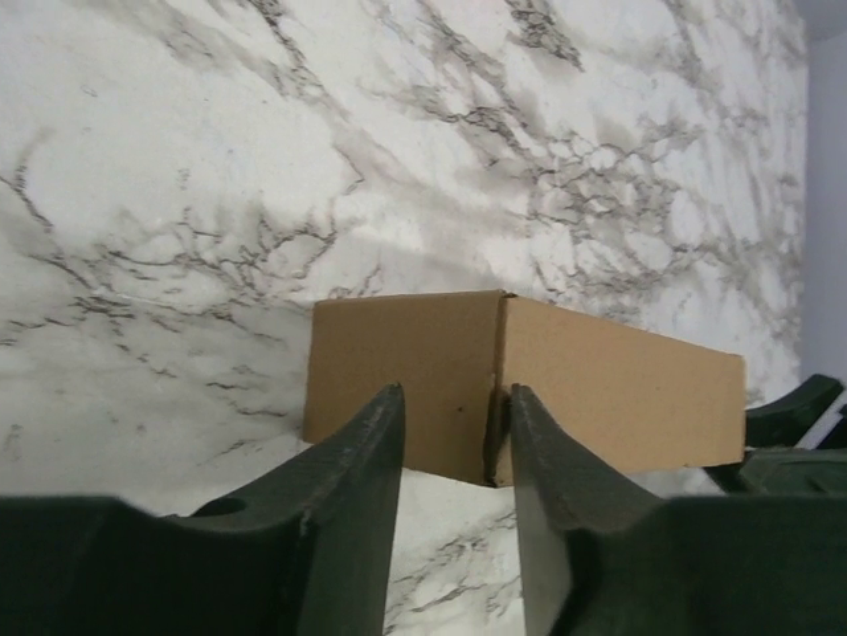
Input: Which way should the end effector shift to line up with the box near (577, 384), left or right?
Output: right
Input: Along the approach vector, what's the offset from the TCP to the box near (577, 384) in cm?
Output: 1.6
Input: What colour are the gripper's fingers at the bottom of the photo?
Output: Black
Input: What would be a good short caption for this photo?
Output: Gripper over a box on marble
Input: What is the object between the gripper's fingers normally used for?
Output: A cardboard box is normally used for holding, storing or shipping things.
